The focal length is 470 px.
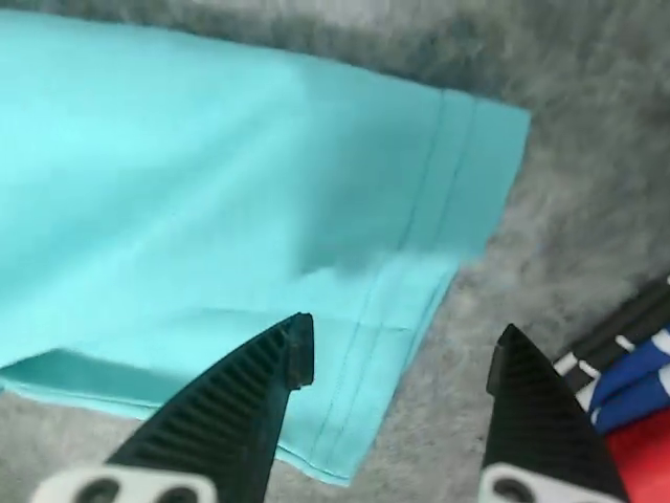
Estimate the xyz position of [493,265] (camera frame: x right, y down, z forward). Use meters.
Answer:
(0.044, 0.004, 0.139)

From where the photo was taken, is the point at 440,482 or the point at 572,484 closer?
the point at 572,484

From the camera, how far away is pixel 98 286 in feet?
0.423

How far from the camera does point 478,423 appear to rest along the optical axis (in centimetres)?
18.4

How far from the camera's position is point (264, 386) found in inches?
3.98

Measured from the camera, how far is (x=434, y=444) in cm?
19.4

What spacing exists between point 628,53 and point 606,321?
0.265 feet

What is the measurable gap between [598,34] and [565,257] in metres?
0.060

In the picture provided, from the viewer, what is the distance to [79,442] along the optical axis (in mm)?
208

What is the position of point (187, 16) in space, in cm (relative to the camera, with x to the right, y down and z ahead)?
(-3.5, -5.2, 10.5)

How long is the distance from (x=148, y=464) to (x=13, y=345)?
0.291ft

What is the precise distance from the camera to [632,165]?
11.8cm

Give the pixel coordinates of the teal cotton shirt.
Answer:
[208,188]

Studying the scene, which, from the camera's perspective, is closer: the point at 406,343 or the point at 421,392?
the point at 406,343

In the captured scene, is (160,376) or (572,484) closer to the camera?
(572,484)

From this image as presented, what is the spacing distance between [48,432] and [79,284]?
11.7 cm

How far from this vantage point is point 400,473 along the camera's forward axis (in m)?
0.208

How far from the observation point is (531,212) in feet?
0.419
